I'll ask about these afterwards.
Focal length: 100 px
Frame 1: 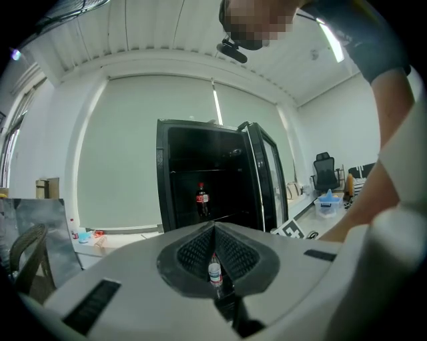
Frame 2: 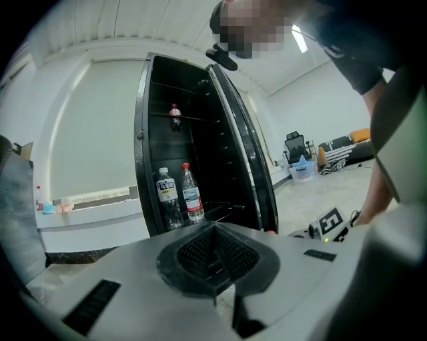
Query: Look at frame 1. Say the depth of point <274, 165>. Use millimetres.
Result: It's roughly 610 millimetres from the lens.
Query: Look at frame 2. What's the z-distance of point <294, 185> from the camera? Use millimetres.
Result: About 1298 millimetres from the camera.
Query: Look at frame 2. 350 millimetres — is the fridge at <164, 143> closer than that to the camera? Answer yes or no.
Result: No.
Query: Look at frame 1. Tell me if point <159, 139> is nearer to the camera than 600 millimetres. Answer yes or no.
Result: Yes.
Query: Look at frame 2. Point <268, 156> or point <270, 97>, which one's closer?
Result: It looks like point <268, 156> is nearer.
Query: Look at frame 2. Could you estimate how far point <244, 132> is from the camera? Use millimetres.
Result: Its depth is about 388 millimetres.
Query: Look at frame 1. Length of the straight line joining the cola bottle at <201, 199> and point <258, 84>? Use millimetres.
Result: I'd say 2398 millimetres.
